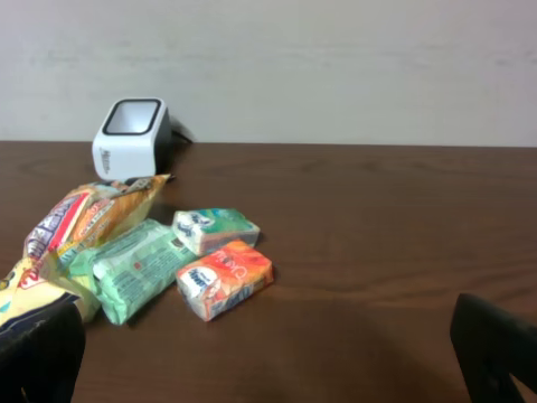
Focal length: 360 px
Identify whether the scanner seen at 129,137 is left or right of the gripper in the image.
Answer: Looks like left.
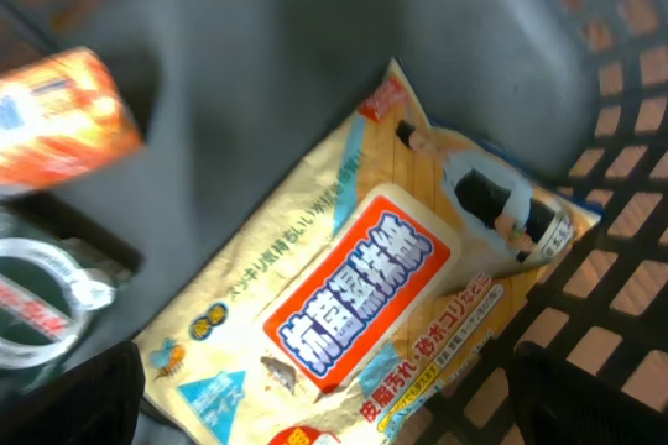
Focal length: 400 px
Identify whether the orange packet seen at 24,118 is left or right of the gripper in the image.
Answer: Looks like left.
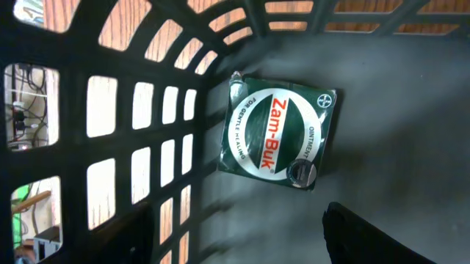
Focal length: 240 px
Identify whether the black basket seen at 66,44 is left or right of the gripper in the image.
Answer: Looks like left.
